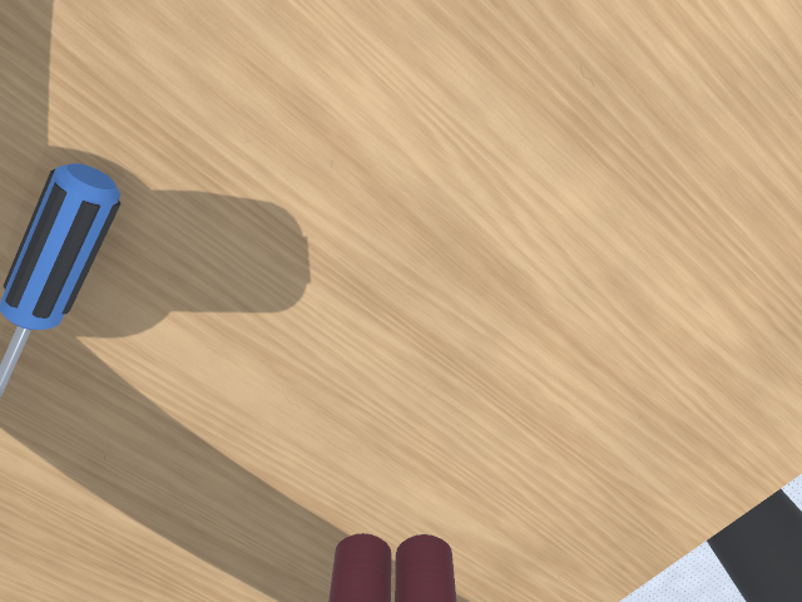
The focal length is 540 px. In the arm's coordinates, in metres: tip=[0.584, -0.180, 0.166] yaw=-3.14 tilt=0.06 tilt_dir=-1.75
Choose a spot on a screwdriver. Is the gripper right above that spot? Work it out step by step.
Screwdriver: at (57, 253)
Where the gripper would land: (394, 299)
Gap right in the picture ≈ -0.128 m
Gap up in the picture ≈ 0.026 m
Picture right, in the arm's axes = (cos(yaw), sin(yaw)) = (cos(-3.14), sin(-3.14)) = (-1.000, -0.002)
Picture up, in the arm's axes = (-sin(yaw), cos(yaw)) = (0.002, -1.000)
Move = gap right × picture right + gap up × picture up = -0.128 × (-1.000, -0.002) + 0.026 × (0.002, -1.000) = (0.128, -0.026) m
Target = tip + move = (0.584, -0.180) + (0.128, -0.026) = (0.712, -0.206) m
Length of the move = √(0.128² + (-0.026)²) = 0.131 m
Lined up (within 0.02 m)? 0.131 ≥ 0.02, so no
